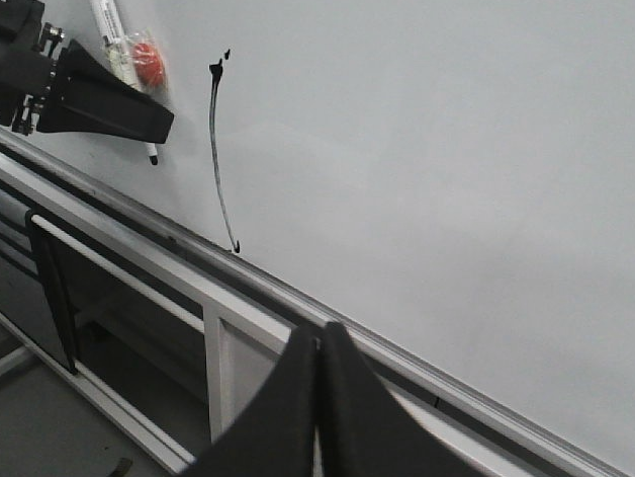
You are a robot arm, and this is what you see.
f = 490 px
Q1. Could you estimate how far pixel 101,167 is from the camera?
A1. Approx. 44.8 cm.

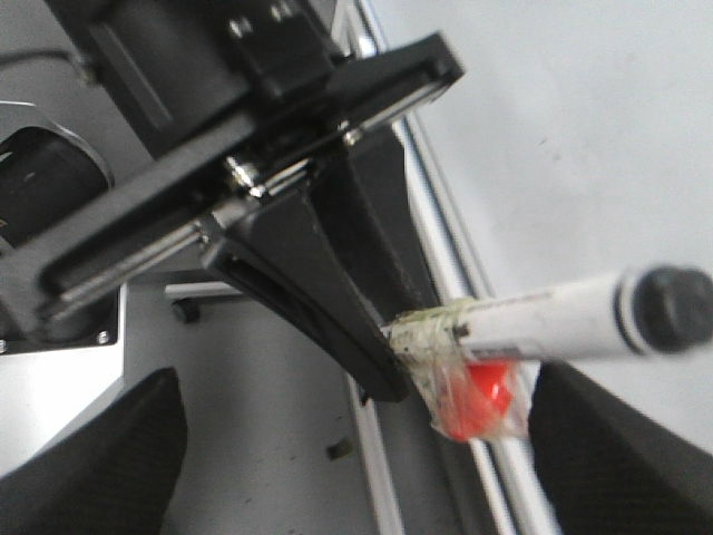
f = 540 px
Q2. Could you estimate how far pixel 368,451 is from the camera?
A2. Approx. 79.2 cm.

